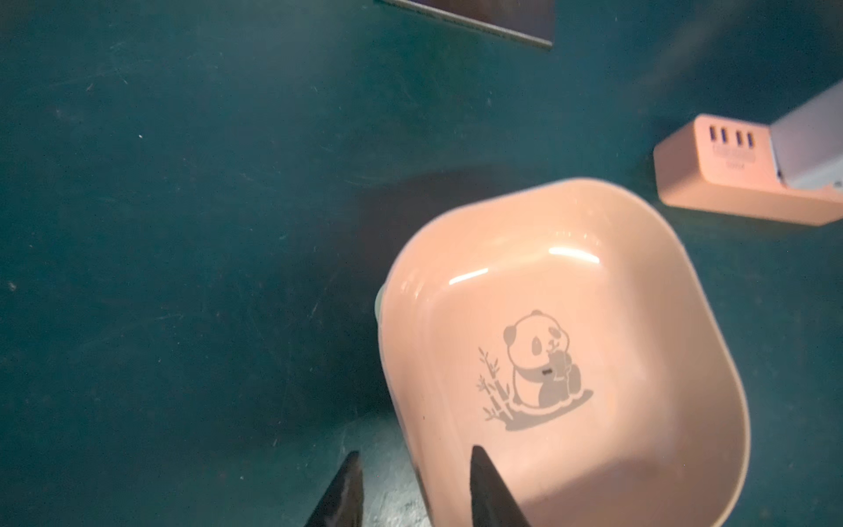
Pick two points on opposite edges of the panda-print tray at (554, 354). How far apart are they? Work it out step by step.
True size ≈ 15.7 cm
Opposite edges: (398, 418), (719, 331)
Size in pixels = √((719 − 398)² + (418 − 331)²) = 333 px
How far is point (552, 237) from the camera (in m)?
0.17
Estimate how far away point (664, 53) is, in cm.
24.6
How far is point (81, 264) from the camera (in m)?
0.16
